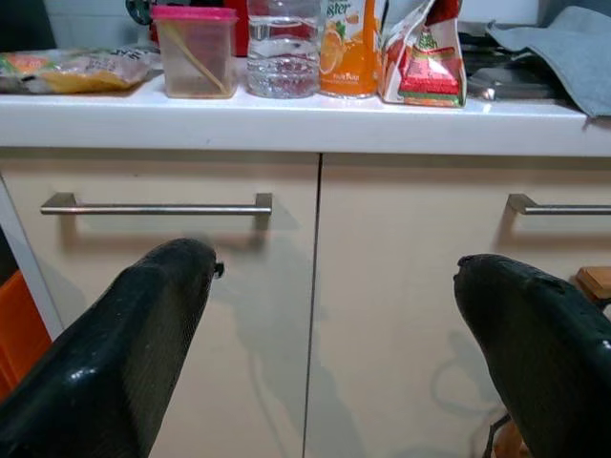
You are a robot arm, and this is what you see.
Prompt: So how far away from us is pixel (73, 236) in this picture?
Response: 0.368 metres.

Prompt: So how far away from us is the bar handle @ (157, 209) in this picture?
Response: 0.336 metres.

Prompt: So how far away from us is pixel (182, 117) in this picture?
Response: 0.308 metres.

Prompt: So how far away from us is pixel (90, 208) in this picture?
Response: 0.337 metres.

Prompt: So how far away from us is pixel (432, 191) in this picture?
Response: 0.352 metres.

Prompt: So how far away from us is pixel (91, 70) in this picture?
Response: 0.319 metres.

